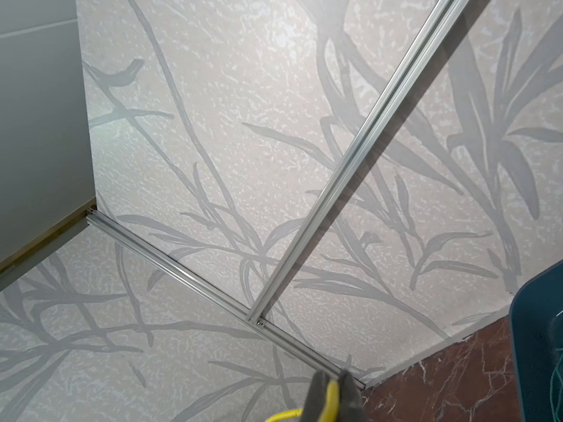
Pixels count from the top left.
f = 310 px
In this photo, does the spot at <203, 312> lie less than 580 mm from the point the shot was taken from?
Answer:
no
What is the distance between the camera and the spot at <134, 375>?
Answer:
about 844 mm
Estimate the distance from the camera to the spot at <428, 362>.
Answer:
about 665 mm
Range to the spot at <111, 360>?
Answer:
about 849 mm
What is the Euclidean distance between the spot at <428, 362> and the spot at <111, 360>?
Answer:
about 761 mm
Camera-to-spot at <398, 28> range?
Answer:
about 396 mm
Could you tell me how far apart the spot at <203, 312> and the spot at <134, 375> really are?
Answer:
about 212 mm
Going by depth from the camera, is the spot at <53, 294> the nearer one relative to the spot at <200, 21>?
Answer:
no
